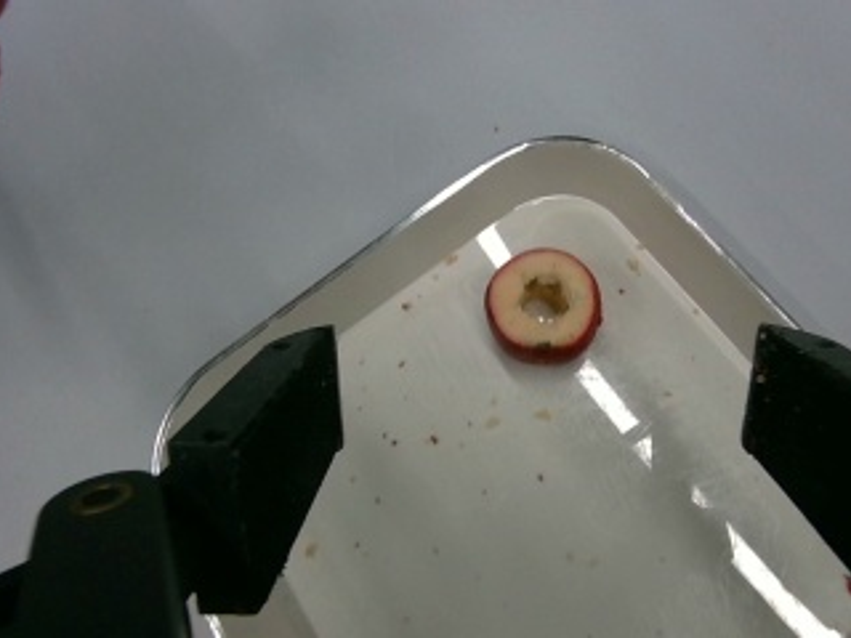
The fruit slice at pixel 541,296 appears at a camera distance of 14.7 cm.
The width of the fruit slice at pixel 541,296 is 2.8 cm.
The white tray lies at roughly 14.5 cm from the camera.
